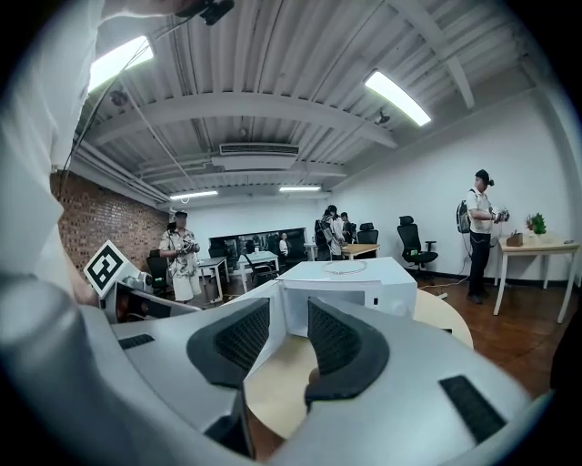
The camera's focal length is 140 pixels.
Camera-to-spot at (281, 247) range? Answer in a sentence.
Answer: The camera's distance to the spot at (281, 247) comes out to 12.3 ft.
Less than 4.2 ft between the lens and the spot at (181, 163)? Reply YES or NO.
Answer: NO
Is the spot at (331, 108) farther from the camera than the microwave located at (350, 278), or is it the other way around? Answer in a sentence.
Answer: Of the spot at (331, 108) and the microwave located at (350, 278), the one sitting further away is the spot at (331, 108).
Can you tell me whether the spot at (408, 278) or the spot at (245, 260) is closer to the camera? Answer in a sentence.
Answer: Of the spot at (408, 278) and the spot at (245, 260), the one in front from the camera's view is the spot at (408, 278).
